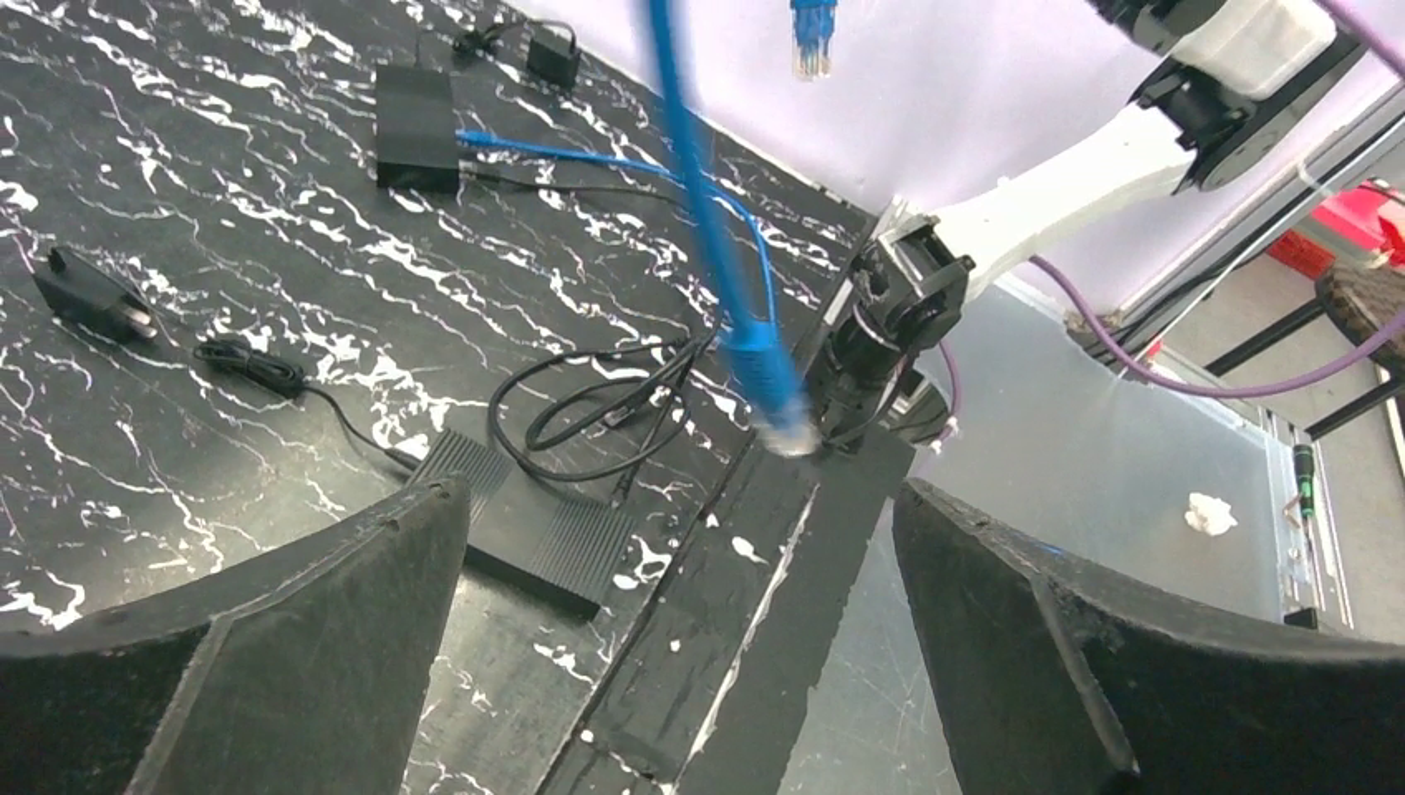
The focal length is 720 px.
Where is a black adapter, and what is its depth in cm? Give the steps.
Location: (416, 148)
Opposite edges: (377, 129), (455, 127)
Size in the image = sqrt((455 - 377)^2 + (129 - 127)^2) = 78 px
Real size ≈ 6.4 cm
Distance = focal length * real size / size in the image = 720 * 6.4 / 78 = 59.1 cm
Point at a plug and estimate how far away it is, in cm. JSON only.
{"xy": [90, 298], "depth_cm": 43.0}
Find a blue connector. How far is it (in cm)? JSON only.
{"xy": [807, 48], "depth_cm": 23.4}
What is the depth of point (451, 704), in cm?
39.6
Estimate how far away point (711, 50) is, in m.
0.816
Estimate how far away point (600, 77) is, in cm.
80.1
